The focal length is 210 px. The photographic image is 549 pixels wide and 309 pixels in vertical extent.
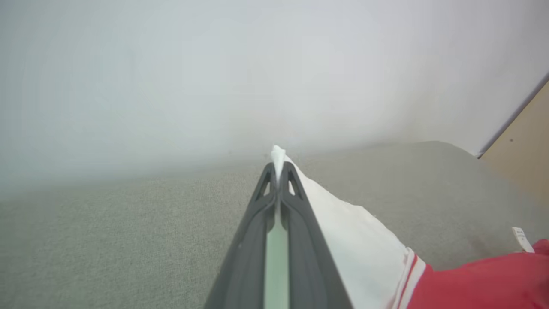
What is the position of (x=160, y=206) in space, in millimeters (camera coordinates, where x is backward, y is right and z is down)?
(-268, -149, 55)

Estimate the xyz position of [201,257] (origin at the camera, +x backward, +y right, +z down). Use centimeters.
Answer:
(-22.0, -7.8, 10.0)

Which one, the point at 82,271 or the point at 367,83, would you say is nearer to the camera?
the point at 82,271

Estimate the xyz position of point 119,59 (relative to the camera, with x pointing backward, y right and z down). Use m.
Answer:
(-0.306, -0.238, -0.161)

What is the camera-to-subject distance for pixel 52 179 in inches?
14.57

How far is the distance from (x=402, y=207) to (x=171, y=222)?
342mm

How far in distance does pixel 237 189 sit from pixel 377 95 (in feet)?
1.51

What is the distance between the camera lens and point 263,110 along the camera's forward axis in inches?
17.83

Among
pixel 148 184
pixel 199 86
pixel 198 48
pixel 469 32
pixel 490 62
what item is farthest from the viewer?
pixel 490 62

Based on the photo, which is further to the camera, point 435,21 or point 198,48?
point 435,21

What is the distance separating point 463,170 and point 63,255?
72.6 cm

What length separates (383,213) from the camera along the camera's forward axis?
1.023 feet

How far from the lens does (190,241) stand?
0.23 m

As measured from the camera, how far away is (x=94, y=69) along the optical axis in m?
0.30

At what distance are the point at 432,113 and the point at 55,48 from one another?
3.092 ft

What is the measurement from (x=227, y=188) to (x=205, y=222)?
68 millimetres

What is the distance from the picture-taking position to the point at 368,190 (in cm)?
35.3

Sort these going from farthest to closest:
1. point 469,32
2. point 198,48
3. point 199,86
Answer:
point 469,32 → point 199,86 → point 198,48

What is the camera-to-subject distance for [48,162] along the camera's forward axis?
352 millimetres

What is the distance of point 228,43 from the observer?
350mm

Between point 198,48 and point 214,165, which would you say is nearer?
point 198,48

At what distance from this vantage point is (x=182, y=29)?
1.031 ft

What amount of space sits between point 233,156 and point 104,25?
1.031 ft
